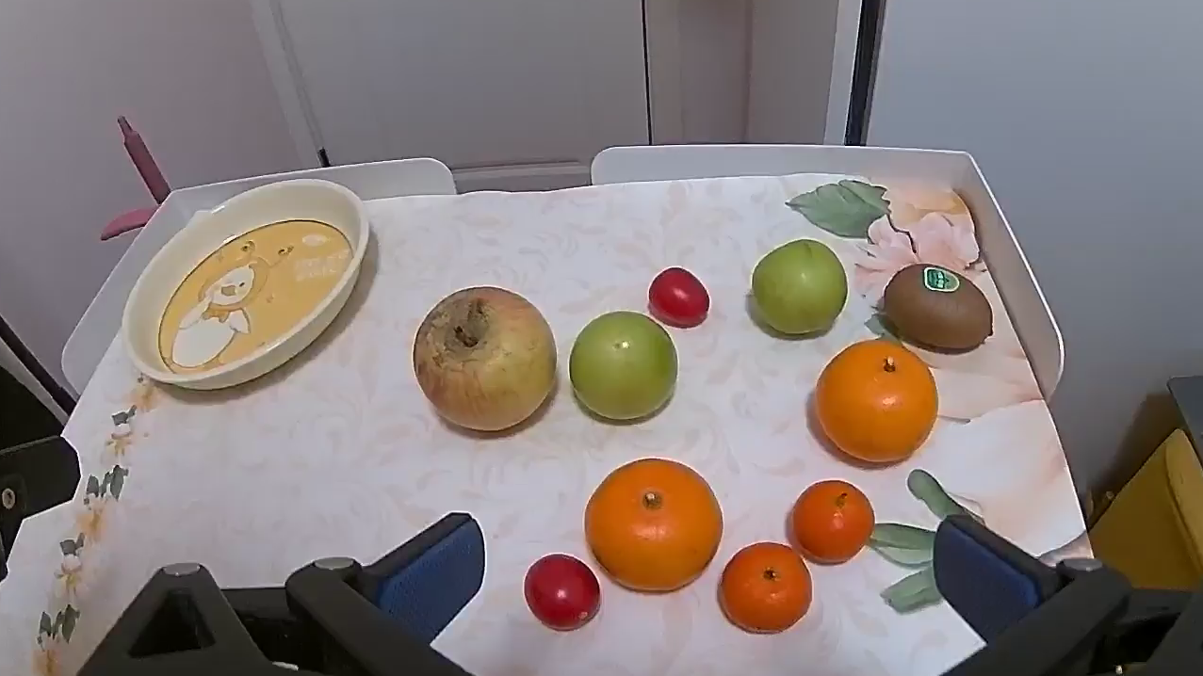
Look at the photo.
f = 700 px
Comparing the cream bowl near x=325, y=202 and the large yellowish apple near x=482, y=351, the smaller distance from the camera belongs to the large yellowish apple.
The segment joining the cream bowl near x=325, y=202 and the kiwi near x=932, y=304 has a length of 424 millimetres.
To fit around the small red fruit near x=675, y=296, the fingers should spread 34 millimetres.
